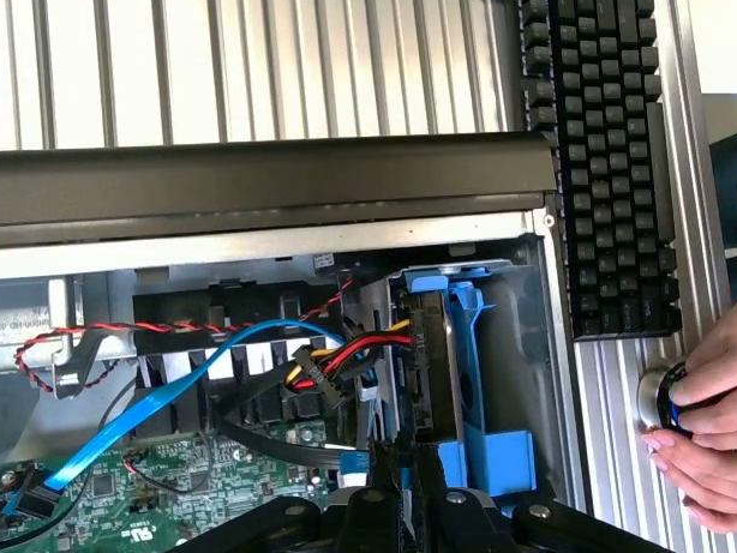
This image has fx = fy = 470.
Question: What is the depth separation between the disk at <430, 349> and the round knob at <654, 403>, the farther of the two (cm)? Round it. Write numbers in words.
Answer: Eighteen centimetres

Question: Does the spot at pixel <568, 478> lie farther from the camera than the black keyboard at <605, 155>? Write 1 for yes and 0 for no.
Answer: 0

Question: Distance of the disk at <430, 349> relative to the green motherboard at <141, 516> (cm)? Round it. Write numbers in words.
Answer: Twenty-three centimetres

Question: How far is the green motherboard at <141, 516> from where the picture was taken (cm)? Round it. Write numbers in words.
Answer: Thirty centimetres

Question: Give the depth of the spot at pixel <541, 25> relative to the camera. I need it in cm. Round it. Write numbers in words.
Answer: Thirty-six centimetres

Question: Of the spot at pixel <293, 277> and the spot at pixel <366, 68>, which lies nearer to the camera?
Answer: The spot at pixel <293, 277>

